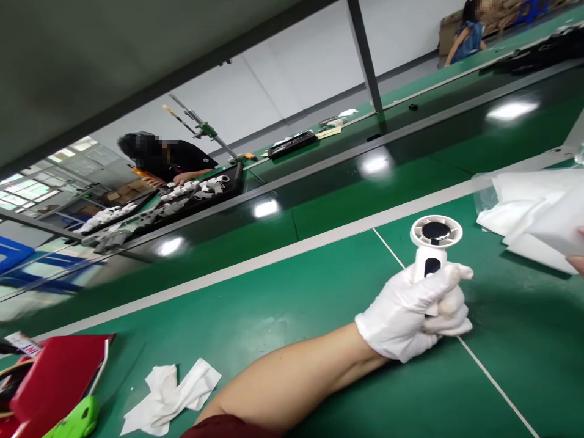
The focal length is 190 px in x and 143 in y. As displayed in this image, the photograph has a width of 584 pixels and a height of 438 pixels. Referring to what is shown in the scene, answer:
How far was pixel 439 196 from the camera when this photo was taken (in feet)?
1.072

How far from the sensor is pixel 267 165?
106.3cm

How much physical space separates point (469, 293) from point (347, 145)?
3.103ft

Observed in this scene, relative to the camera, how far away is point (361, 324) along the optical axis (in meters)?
0.173

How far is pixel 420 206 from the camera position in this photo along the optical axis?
1.095 feet

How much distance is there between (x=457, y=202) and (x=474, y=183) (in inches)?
2.54

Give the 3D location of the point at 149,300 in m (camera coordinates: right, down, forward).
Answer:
(-0.343, 0.267, 0.529)

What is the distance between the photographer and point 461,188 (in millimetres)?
315

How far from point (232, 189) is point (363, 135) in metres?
0.712

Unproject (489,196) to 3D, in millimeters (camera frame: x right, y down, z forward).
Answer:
(333, -51, 276)

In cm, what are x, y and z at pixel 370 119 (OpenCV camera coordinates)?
(38.1, -64.0, 88.2)

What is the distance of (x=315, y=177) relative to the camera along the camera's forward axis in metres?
1.376

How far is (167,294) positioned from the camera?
0.509m

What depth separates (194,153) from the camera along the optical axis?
1.514 metres

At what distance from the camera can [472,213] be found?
27.1cm

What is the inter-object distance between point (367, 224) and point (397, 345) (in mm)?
258

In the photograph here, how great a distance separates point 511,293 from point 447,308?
0.134 m

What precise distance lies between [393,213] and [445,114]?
556 mm
